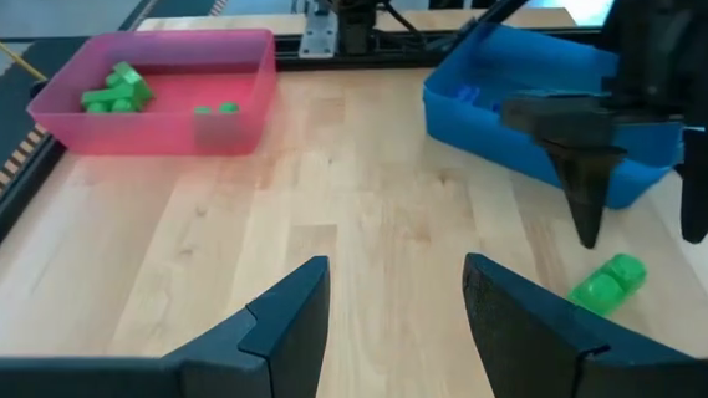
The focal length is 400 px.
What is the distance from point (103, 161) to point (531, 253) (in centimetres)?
49.4

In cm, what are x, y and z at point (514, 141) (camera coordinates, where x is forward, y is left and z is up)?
(41.5, -16.6, 6.0)

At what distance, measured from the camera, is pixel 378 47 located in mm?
596

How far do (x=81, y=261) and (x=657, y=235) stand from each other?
1.855ft

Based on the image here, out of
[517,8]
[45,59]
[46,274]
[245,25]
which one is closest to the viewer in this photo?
[46,274]

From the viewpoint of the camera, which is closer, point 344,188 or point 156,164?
point 344,188

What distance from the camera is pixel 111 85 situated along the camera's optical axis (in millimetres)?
552

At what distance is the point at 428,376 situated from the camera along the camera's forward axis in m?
0.309

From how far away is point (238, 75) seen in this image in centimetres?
58.6

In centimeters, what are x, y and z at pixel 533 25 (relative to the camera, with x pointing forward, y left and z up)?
(65.0, -29.0, 28.0)

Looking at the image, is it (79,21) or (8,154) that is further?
(79,21)

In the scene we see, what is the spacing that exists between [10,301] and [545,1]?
849 mm

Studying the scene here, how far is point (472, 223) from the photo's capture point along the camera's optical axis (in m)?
0.404

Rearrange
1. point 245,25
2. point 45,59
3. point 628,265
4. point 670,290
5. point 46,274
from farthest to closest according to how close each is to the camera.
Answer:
1. point 45,59
2. point 245,25
3. point 46,274
4. point 670,290
5. point 628,265

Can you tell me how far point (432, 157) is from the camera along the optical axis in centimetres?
46.8

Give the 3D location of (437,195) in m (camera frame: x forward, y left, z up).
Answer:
(0.430, -0.089, 0.003)

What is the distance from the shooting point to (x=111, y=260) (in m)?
0.395

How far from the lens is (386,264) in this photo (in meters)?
0.378

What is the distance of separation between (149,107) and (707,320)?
0.653m

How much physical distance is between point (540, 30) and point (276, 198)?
48.0cm

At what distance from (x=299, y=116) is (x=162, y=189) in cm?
18.9

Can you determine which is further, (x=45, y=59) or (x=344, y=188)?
(x=45, y=59)

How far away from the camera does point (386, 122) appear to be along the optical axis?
0.512 metres
